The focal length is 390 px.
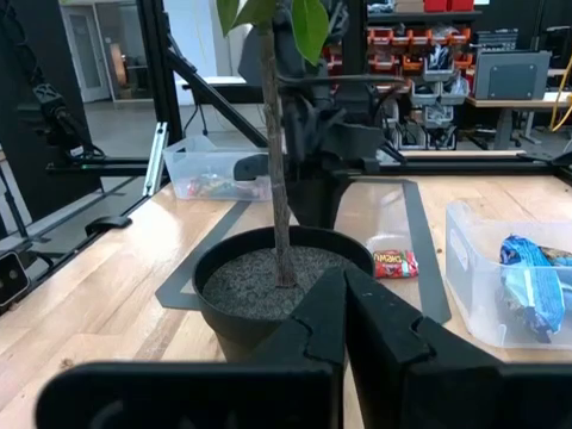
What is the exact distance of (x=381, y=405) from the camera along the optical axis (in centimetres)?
7.0

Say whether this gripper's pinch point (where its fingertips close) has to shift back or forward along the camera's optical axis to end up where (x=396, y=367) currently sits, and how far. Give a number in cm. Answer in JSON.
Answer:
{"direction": "back", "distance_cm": 4.7}

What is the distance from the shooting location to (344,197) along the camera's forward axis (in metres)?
0.641

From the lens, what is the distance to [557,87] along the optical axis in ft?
7.439

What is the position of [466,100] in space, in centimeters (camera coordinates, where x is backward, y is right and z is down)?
(-209.0, 100.1, -63.1)

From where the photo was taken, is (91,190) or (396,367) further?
(91,190)

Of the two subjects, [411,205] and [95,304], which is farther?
[411,205]

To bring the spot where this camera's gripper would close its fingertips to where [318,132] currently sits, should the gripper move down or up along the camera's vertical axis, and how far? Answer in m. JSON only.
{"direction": "up", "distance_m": 0.103}

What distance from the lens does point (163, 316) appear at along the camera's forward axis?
368mm

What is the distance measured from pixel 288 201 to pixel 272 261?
0.156 meters

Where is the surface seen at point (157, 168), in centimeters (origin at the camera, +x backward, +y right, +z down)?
(-71.6, -23.2, -8.4)

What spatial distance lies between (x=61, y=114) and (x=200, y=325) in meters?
0.601

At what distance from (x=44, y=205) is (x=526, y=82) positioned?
2984 millimetres

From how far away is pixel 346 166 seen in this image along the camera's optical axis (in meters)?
0.418

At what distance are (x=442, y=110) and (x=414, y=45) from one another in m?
0.382

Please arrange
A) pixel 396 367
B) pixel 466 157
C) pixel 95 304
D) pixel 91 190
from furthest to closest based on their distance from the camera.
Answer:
pixel 91 190, pixel 466 157, pixel 95 304, pixel 396 367

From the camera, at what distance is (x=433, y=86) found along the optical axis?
209.2 centimetres

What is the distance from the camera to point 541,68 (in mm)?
1916

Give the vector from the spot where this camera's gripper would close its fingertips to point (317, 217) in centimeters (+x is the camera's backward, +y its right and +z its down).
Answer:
(-31.3, 1.9, -1.5)

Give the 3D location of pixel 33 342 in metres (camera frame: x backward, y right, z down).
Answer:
(-0.344, -0.219, 0.111)

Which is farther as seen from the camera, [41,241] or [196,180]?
[41,241]

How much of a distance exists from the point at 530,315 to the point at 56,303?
43.4 centimetres

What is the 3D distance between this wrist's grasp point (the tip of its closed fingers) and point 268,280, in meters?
0.158

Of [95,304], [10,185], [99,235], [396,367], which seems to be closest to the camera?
[396,367]

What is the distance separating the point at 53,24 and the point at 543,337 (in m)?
3.218

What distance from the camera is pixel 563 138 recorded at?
307.8 cm

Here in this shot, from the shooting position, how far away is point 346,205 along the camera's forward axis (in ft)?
1.986
